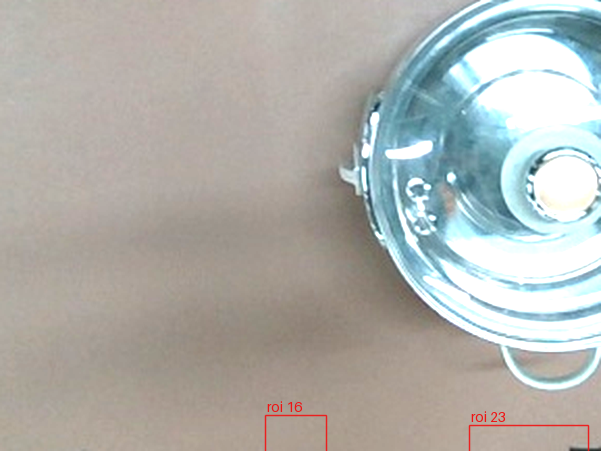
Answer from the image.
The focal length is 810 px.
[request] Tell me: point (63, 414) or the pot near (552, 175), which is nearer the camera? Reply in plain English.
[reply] The pot near (552, 175), it seems.
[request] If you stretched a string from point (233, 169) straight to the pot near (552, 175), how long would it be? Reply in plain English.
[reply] roughly 30.0 centimeters
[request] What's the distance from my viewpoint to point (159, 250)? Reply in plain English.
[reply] Estimated at 70.3 centimeters.
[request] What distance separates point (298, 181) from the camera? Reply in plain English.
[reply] Close to 67.4 centimeters.
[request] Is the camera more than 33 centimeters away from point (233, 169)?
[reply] Yes.
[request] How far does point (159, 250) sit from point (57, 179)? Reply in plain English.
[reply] Somewhere around 10.5 centimeters.
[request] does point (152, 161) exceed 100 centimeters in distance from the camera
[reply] No.
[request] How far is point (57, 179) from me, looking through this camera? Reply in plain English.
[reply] 70.5 centimeters or so.
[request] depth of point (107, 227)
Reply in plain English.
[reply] Roughly 70.7 centimeters from the viewpoint.
